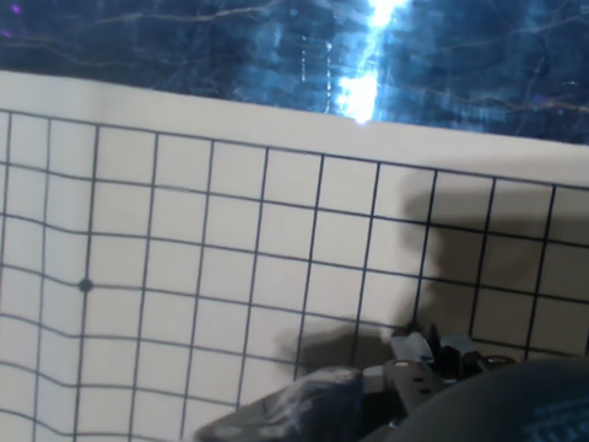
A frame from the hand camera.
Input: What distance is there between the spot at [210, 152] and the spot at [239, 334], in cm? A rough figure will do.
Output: It's about 8 cm.
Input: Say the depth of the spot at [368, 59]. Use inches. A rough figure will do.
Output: It's 9 in away.
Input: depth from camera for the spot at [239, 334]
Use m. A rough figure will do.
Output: It's about 0.24 m away.
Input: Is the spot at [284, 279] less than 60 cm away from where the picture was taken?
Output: yes
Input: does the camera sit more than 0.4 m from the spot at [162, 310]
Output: no
